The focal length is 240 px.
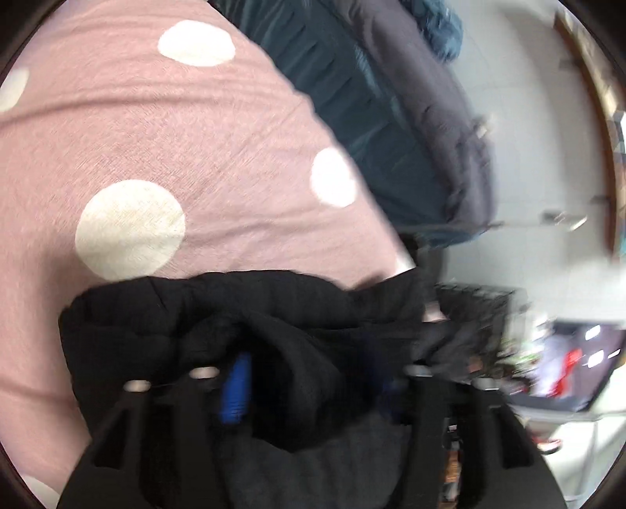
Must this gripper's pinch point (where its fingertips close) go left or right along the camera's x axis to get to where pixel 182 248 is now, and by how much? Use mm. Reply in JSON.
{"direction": "left", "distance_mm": 94}

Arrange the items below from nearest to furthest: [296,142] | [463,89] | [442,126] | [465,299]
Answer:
[296,142] → [442,126] → [463,89] → [465,299]

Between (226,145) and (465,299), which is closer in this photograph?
(226,145)

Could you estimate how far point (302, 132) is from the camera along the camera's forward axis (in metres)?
0.229

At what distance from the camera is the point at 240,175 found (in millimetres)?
186

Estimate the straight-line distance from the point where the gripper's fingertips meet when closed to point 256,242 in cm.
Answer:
9.8

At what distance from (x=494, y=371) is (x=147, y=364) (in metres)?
1.285

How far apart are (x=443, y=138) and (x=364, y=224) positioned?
448 millimetres

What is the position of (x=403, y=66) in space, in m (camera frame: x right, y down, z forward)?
(0.248, -0.532, 0.449)

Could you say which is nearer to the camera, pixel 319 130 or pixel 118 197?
pixel 118 197

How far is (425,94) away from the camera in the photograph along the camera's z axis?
18.56 inches

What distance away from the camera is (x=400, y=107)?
525 millimetres

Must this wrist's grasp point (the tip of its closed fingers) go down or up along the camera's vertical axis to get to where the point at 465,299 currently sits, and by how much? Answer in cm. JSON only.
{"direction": "down", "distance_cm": 16.2}

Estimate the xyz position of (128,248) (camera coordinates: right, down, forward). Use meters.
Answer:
(-0.126, -0.011, 0.130)

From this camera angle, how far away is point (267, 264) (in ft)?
0.678

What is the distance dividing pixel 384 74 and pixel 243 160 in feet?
1.932

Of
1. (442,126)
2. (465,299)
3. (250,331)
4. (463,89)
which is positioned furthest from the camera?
(465,299)

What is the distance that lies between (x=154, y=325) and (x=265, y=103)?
0.700 ft

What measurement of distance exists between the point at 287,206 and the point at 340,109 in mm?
635

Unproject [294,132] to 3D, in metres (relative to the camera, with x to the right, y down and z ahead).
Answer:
(-0.019, -0.136, 0.222)

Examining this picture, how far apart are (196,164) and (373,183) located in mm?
662

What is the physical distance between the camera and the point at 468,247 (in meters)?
1.245

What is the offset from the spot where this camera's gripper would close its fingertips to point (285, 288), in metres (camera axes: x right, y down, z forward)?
(-0.020, -0.016, 0.053)

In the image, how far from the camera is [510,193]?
905 mm

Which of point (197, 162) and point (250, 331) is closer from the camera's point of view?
point (250, 331)

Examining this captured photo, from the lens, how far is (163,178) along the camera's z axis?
14.4 centimetres

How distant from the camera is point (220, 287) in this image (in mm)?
151
